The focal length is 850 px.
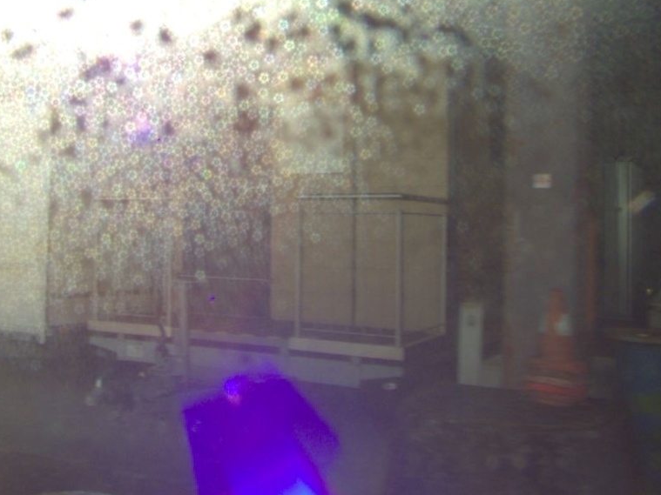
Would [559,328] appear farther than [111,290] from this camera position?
No

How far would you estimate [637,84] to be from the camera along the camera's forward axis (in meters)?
17.4

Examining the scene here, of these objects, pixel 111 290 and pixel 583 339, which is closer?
pixel 583 339

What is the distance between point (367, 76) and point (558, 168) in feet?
8.98

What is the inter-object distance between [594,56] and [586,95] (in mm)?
253

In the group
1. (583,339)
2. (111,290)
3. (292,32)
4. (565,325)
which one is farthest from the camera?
(292,32)

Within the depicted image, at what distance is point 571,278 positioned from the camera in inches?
160

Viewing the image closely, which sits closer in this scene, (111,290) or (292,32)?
(111,290)

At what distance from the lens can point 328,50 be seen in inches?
263

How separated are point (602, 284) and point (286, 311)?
2.95m

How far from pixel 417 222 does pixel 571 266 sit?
2338 mm

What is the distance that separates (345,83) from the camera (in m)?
6.61

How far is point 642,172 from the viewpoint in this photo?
604 inches

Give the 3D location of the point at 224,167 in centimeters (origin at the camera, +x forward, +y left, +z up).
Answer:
(716, 90, 65)

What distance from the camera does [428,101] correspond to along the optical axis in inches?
251

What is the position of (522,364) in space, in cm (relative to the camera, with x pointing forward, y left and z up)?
(875, -178, -106)

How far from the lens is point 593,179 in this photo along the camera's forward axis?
13.8 feet

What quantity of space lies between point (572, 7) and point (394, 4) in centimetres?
224

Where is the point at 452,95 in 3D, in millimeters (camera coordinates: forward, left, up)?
(6282, -839, 1048)

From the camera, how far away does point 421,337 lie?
19.7 feet

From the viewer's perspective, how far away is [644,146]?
17.6m

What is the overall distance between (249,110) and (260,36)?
0.59m

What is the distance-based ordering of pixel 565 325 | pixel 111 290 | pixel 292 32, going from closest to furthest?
pixel 565 325, pixel 111 290, pixel 292 32
